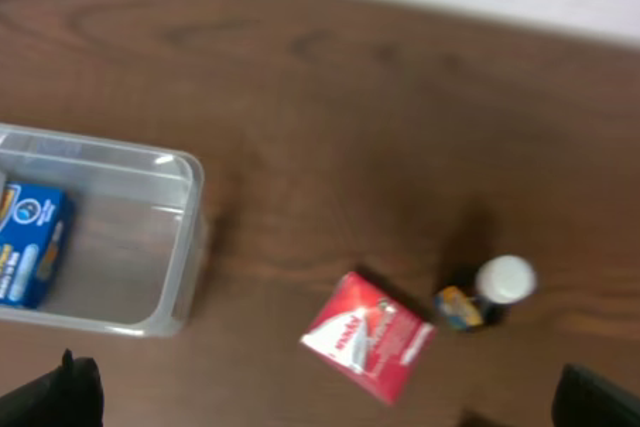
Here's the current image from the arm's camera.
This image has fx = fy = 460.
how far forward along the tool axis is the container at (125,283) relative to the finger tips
26.4 cm
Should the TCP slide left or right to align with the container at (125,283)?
Left
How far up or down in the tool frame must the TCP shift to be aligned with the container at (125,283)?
Down 13.3 cm
